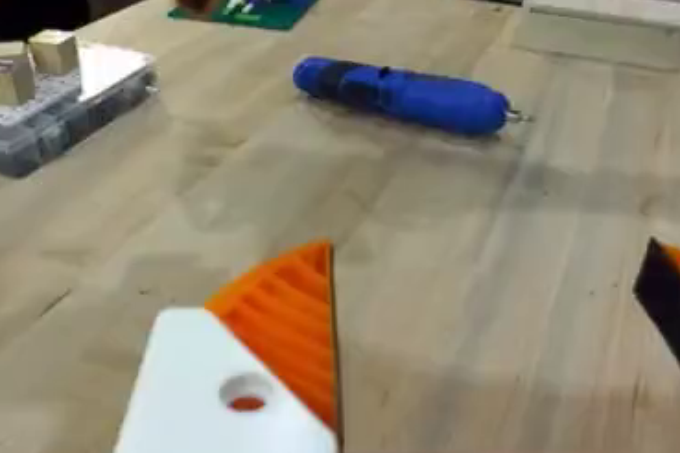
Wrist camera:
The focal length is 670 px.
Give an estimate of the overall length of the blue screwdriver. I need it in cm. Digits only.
20.7
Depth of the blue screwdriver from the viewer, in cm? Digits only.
59.8
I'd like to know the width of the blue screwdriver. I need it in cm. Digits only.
4.6
